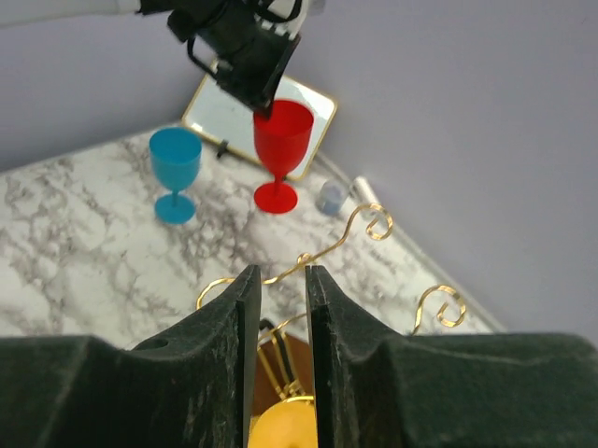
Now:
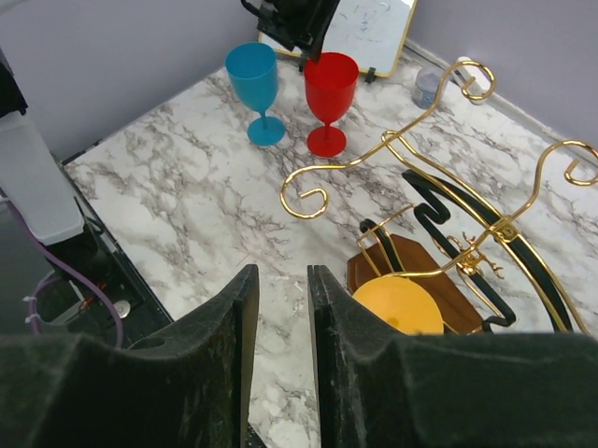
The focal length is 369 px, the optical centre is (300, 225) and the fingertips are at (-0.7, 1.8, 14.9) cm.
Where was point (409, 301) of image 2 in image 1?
[309, 426]
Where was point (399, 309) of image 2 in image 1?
[300, 433]
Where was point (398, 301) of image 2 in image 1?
[300, 426]
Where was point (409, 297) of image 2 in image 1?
[309, 422]
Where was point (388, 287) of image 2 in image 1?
[291, 412]
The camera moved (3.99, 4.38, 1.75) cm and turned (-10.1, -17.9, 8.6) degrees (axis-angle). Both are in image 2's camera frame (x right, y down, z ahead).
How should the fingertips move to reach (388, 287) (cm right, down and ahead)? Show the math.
Same point in image 1: (291, 412)
Lens distortion: small
Without the rotation = (291, 412) rotated by (10.1, 17.9, -8.6) degrees = (429, 334)
Parallax in y = 334 - 287 = 47 px
Pixels from centre = 334 - 225 = 109 px
Depth = (focal length * move down - pixels from centre * move ahead) / parallax = (369 * 4.38 - 109 * 1.75) / 47 = (1616.22 - 190.75) / 47 = 1425.47 / 47 = 30.3 cm
Right of the camera = (x - centre x) * depth / focal length = (388 - 300) * 30.3 / 369 = 7.2 cm
Down from the camera = (y - centre y) * depth / focal length = (287 - 225) * 30.3 / 369 = 5.1 cm
Offset = (right, down, depth) - fingertips = (7.2, 5.1, 30.3) - (-0.7, 1.8, 14.9) = (7.9, 3.3, 15.4) cm
Would closing now pinch that exact spot? no
